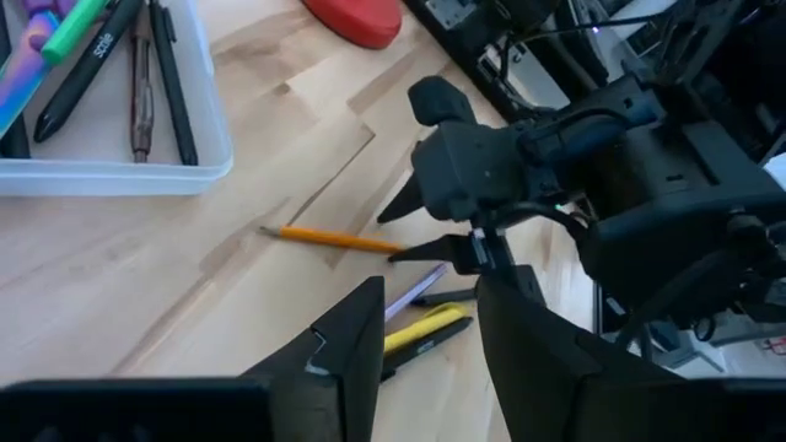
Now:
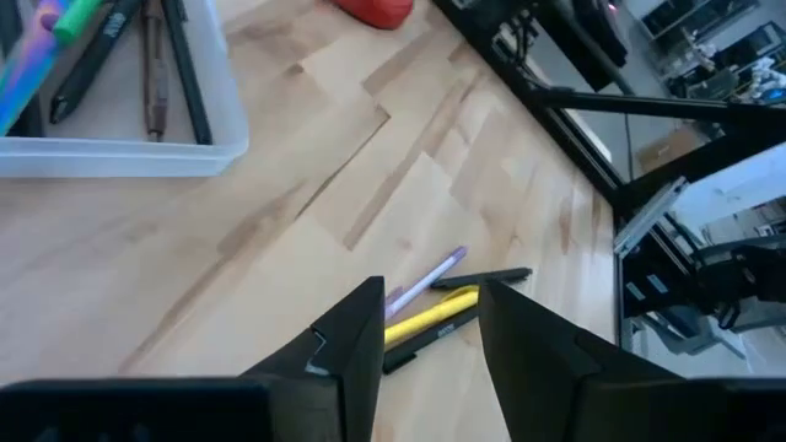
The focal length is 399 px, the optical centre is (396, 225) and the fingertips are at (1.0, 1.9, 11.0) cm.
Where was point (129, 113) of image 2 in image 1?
[115, 130]
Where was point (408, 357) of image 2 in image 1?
[388, 373]
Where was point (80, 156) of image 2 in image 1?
[65, 177]
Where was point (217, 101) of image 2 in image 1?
[204, 122]
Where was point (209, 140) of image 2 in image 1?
[194, 160]
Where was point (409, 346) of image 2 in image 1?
[391, 362]
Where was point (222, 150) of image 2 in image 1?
[207, 171]
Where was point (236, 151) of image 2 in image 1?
[220, 172]
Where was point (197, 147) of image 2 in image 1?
[181, 168]
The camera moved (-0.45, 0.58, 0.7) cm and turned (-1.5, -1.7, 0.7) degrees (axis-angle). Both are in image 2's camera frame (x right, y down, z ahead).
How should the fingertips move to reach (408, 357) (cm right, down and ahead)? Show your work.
In image 1: (388, 373)
Lens distortion: small
Corrected for the turn = (388, 373) rotated by (1.5, 1.7, -0.7) degrees = (402, 361)
Disparity in x = 402 - 408 = -6 px, too small to triangulate
Depth by eye ~ 26.6 cm
Right of the camera = (x - centre x) * depth / focal length = (408 - 396) * 26.6 / 399 = 0.8 cm
Down from the camera = (y - centre y) * depth / focal length = (357 - 225) * 26.6 / 399 = 8.8 cm
From the fingertips = (right, down, depth) - fingertips = (0.8, 8.8, 26.6) - (1.0, 1.9, 11.0) = (-0.2, 6.9, 15.6) cm
Between the fingers? no
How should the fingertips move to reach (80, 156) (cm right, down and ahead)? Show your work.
In image 1: (65, 177)
Lens distortion: small
Corrected for the turn = (65, 177) rotated by (1.5, 1.7, -0.7) degrees = (83, 172)
Disparity in y = 172 - 156 = 16 px
Pixels from centre = 172 - 225 = -53 px
Depth = (focal length * move down - pixels from centre * move ahead) / disparity = (399 * 0.58 - (-53) * 0.7) / 16 = (231.42 - (-37.1)) / 16 = 268.52 / 16 = 16.8 cm
Right of the camera ~ -13.5 cm
Down from the camera ~ -2.9 cm
From the fingertips = (right, down, depth) - fingertips = (-13.5, -2.9, 16.8) - (1.0, 1.9, 11.0) = (-14.5, -4.8, 5.8) cm
Between the fingers? no
